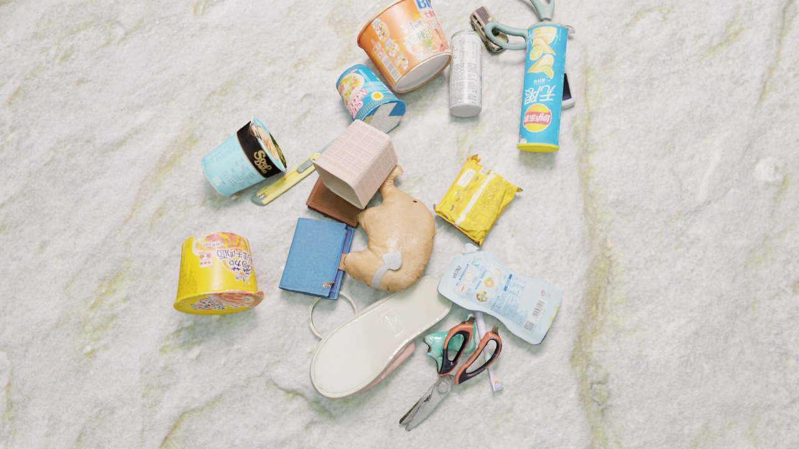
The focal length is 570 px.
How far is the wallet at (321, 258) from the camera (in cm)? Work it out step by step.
Opposite edges: (326, 220), (307, 294)
True size parallel to the image plane ≈ 13.2 cm
Size in pixels = √((326 − 307)² + (294 − 220)²) = 76 px
Depth = focal length × true size ÷ size in pixels = 570 × 13.2 ÷ 76 = 99.0 cm
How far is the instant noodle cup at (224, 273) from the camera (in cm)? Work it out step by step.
Opposite edges: (176, 293), (263, 294)
True size parallel to the image plane ≈ 14.5 cm
Size in pixels = √((263 − 176)² + (294 − 293)²) = 87 px
Depth = focal length × true size ÷ size in pixels = 570 × 14.5 ÷ 87 = 95.0 cm
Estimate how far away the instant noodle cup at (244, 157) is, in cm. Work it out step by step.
Opposite edges: (211, 185), (275, 140)
True size parallel to the image plane ≈ 13.7 cm
Size in pixels = √((275 − 211)² + (185 − 140)²) = 78 px
Depth = focal length × true size ÷ size in pixels = 570 × 13.7 ÷ 78 = 100.1 cm
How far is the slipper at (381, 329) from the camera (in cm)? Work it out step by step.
Opposite edges: (313, 387), (443, 297)
True size parallel to the image plane ≈ 26.0 cm
Size in pixels = √((443 − 313)² + (387 − 297)²) = 158 px
Depth = focal length × true size ÷ size in pixels = 570 × 26.0 ÷ 158 = 93.8 cm
